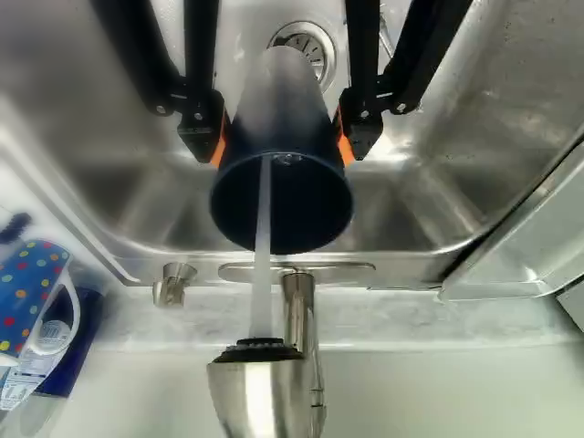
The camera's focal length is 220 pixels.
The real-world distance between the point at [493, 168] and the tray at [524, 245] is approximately 14.9cm.
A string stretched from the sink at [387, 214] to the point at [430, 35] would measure 31.7cm.
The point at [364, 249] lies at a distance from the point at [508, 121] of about 24.0cm.
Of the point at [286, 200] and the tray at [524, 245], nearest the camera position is the point at [286, 200].
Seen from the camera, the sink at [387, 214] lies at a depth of 37.0cm.
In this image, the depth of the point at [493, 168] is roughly 28.6cm.
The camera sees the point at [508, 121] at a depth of 26.3cm.
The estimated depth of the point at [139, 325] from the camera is 37.4cm.
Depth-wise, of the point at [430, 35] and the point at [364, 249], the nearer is the point at [430, 35].
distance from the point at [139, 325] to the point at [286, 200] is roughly 39.4cm
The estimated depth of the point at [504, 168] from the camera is 27.2cm.
